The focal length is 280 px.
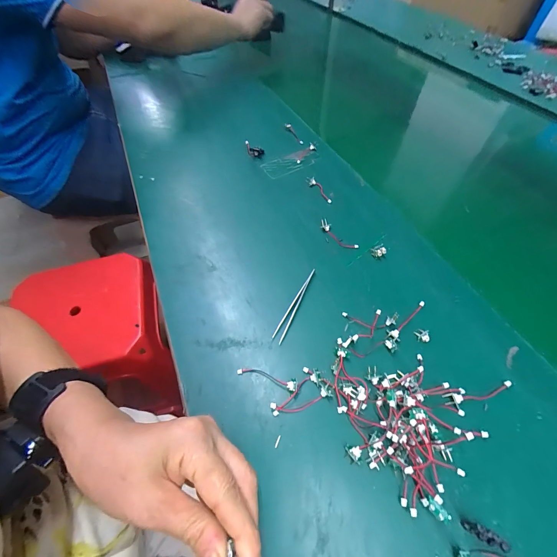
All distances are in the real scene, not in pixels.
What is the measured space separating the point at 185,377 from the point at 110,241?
59.95 inches

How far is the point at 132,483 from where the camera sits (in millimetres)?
177

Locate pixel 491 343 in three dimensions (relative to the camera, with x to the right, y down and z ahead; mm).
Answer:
(227, 70, 299)

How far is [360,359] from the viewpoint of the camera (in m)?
0.29

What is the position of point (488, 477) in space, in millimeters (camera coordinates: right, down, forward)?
(172, 163, 230)

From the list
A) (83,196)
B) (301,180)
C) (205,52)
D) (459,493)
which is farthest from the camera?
(83,196)

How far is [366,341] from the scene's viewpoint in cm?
30.0

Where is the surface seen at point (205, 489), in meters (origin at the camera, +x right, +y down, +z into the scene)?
(-0.045, 0.131, 0.173)

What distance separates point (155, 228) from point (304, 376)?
300 millimetres

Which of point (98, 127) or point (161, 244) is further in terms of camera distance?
point (98, 127)

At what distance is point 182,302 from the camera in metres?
0.33

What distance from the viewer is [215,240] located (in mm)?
391

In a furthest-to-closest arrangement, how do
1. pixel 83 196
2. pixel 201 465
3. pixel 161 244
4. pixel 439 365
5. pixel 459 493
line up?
pixel 83 196 → pixel 161 244 → pixel 439 365 → pixel 459 493 → pixel 201 465

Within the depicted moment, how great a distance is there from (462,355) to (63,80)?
1.20 m

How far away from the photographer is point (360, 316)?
31.7 centimetres

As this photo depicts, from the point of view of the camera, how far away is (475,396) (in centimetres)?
26.6

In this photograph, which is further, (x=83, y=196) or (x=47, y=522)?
(x=83, y=196)

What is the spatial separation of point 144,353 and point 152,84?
2.542ft

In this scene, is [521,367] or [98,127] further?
[98,127]

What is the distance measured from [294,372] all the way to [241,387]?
0.177ft

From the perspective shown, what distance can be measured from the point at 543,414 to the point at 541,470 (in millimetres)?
50

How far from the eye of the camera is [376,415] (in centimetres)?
25.3

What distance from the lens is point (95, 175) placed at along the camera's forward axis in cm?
82.2
